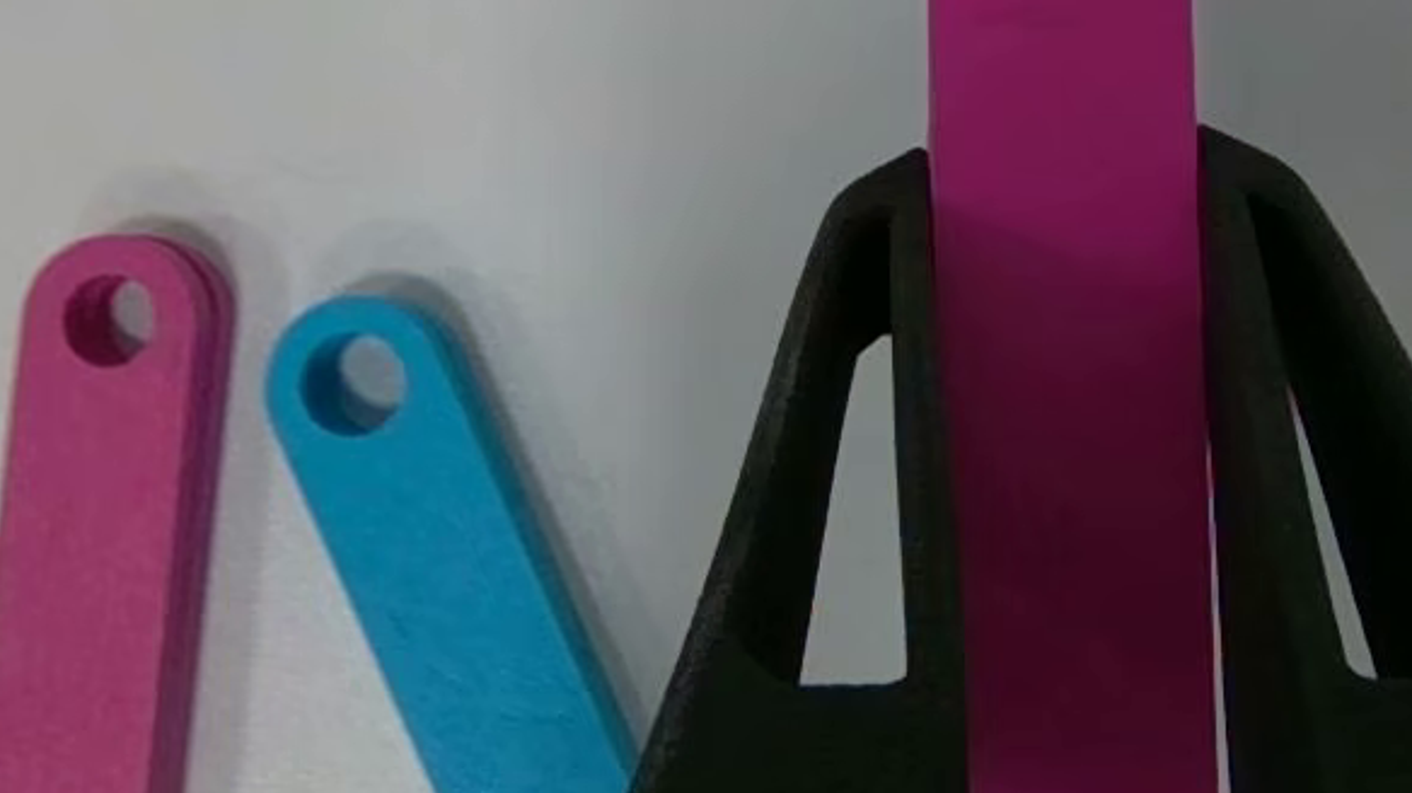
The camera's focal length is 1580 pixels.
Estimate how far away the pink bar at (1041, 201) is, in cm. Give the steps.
Physical span ≈ 2.0 cm
Edge pixels: (933, 206), (1201, 196)
Span in the image = √((1201 − 933)² + (206 − 196)²) = 268 px
Depth = focal length × physical span ÷ span in the image = 1580 × 2.0 ÷ 268 = 11.8 cm
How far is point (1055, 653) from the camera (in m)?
0.12
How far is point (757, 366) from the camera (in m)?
0.16
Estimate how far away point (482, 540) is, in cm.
15.2
